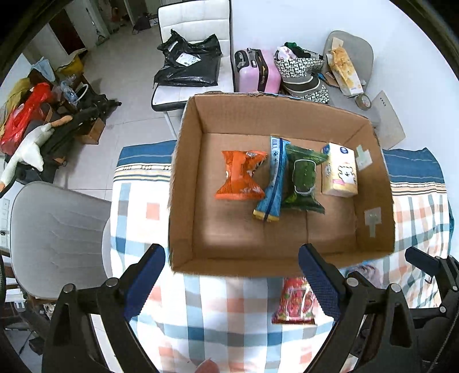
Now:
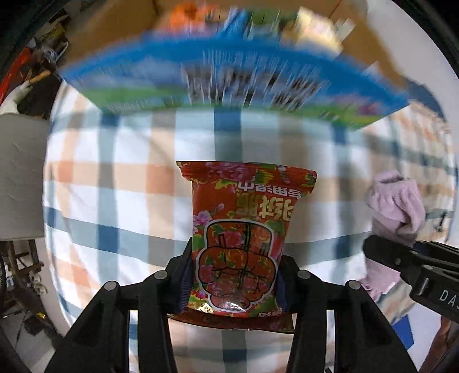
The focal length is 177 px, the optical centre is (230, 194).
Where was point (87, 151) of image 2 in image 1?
[174, 283]
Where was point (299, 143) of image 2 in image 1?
hidden
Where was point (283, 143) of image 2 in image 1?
hidden
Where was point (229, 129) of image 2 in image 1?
hidden
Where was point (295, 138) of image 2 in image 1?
hidden
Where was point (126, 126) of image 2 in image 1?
hidden
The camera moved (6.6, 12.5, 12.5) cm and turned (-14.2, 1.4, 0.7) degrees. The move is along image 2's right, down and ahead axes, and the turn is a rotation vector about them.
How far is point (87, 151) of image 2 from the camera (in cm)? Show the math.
Same point in image 1: (174, 283)
Lens distortion: too large to triangulate
Depth ≈ 14.3 cm
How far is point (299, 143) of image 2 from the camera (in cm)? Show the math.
Same point in image 1: hidden, so can't triangulate
Depth ≈ 16.1 cm
